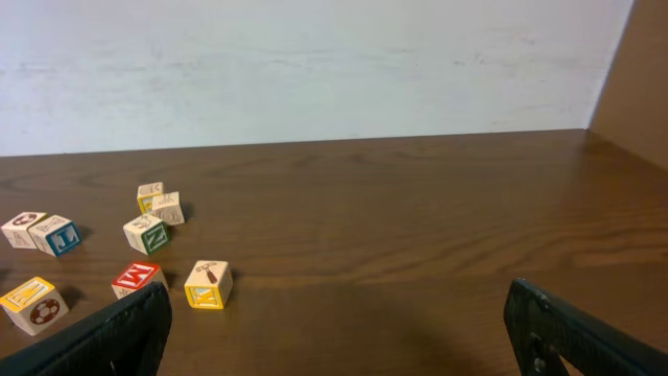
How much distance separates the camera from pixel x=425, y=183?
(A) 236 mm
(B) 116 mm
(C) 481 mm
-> (C) 481 mm
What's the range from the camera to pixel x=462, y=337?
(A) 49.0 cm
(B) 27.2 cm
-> (B) 27.2 cm
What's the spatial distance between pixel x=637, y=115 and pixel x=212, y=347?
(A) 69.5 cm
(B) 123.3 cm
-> (A) 69.5 cm
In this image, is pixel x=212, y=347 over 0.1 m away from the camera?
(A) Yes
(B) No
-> (A) Yes
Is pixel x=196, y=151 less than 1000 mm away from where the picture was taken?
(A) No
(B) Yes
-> (B) Yes
